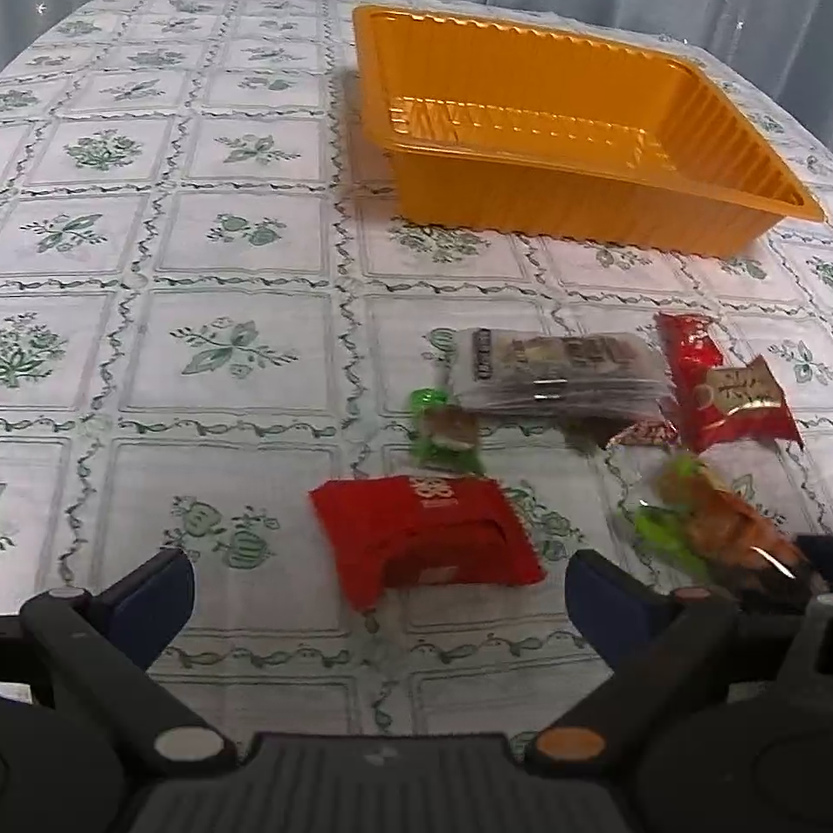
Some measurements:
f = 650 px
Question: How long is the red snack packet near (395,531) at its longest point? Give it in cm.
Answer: 6.1

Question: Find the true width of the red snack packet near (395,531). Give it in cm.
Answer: 3.5

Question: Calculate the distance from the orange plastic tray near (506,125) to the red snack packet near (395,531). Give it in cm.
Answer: 35.0

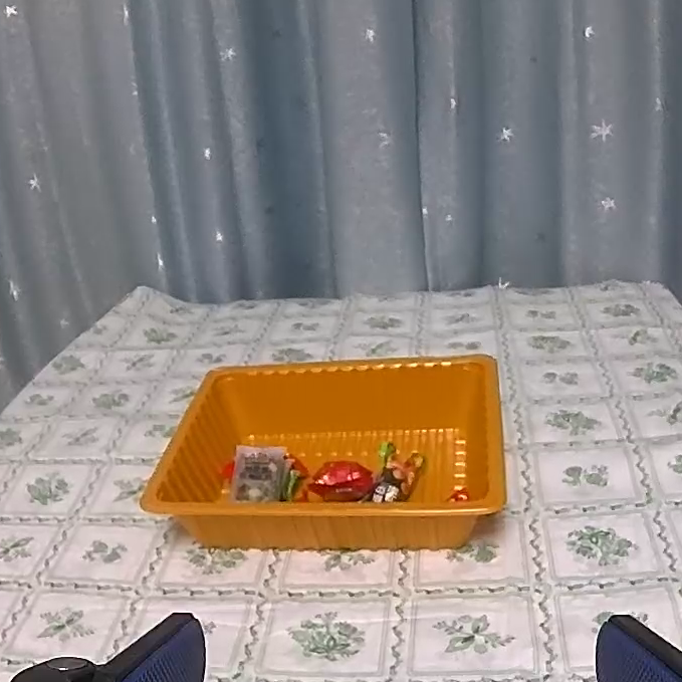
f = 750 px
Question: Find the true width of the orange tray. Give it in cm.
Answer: 27.6

